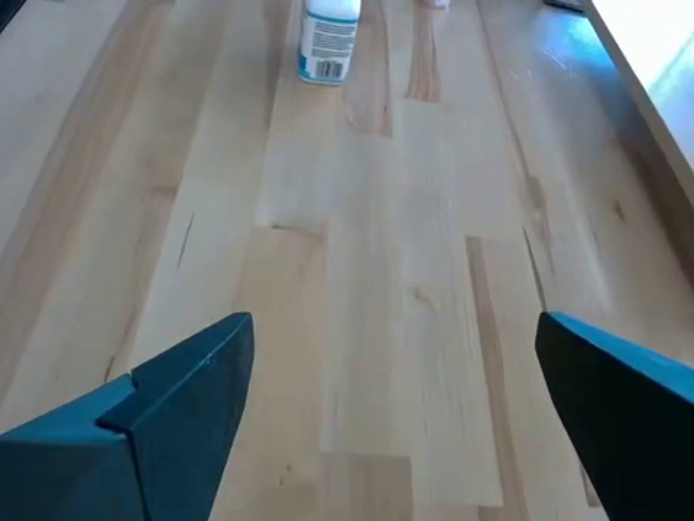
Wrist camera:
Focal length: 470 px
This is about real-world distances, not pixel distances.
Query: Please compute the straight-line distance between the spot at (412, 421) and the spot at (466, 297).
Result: 8.3 cm.
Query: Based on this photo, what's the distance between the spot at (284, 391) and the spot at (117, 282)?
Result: 9.9 cm.
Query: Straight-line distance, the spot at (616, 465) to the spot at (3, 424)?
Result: 21.8 cm.
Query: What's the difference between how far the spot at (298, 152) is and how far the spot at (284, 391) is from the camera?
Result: 9.7 cm.
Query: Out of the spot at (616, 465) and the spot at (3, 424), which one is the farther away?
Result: The spot at (3, 424).
